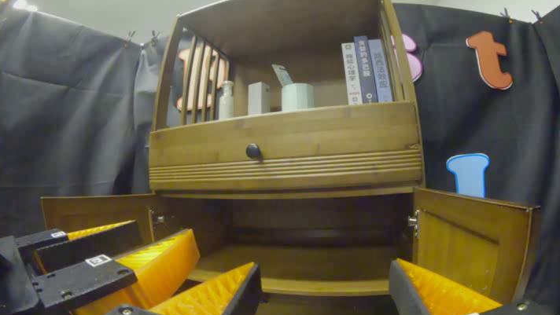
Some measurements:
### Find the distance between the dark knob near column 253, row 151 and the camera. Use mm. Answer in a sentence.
The depth of the dark knob near column 253, row 151 is 415 mm.

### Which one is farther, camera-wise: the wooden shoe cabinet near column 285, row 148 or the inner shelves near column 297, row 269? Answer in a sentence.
Of the pair the wooden shoe cabinet near column 285, row 148 and the inner shelves near column 297, row 269, the one farther out is the inner shelves.

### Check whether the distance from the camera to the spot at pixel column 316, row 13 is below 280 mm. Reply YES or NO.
NO

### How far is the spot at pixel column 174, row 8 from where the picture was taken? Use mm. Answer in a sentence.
In this image, the depth of the spot at pixel column 174, row 8 is roughly 1716 mm.

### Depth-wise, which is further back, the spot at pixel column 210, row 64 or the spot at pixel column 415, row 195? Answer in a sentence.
When the spot at pixel column 210, row 64 and the spot at pixel column 415, row 195 are compared by camera distance, the farther is the spot at pixel column 210, row 64.

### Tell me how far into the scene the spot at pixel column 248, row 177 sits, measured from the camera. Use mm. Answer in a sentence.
Looking through the camera, the spot at pixel column 248, row 177 is about 420 mm away.

